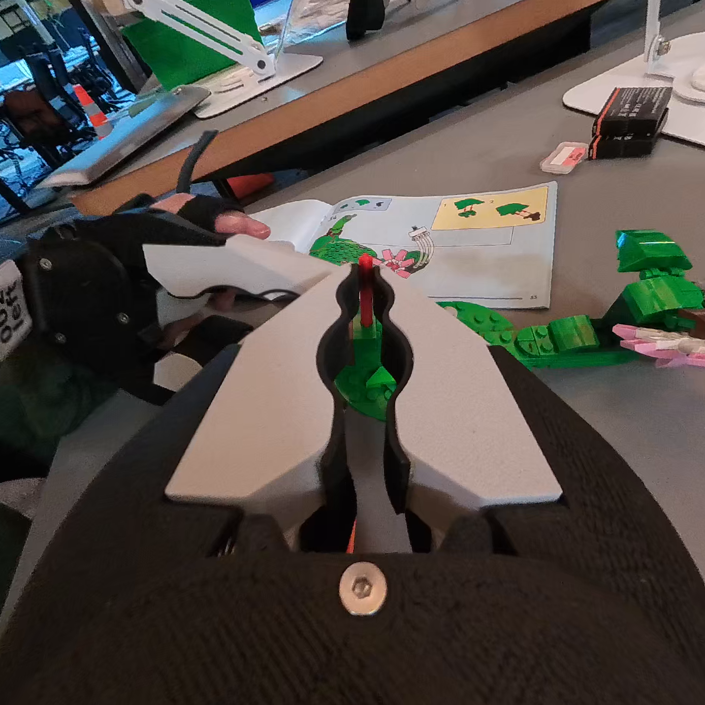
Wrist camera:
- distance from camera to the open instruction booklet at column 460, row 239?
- ~0.284 metres
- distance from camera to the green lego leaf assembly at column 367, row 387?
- ~0.184 metres
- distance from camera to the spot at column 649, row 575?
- ~0.057 metres
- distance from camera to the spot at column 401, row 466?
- ~0.074 metres
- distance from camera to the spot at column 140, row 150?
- ~0.439 metres
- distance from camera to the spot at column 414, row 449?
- ~0.074 metres
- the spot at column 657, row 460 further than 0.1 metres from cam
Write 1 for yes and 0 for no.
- 1
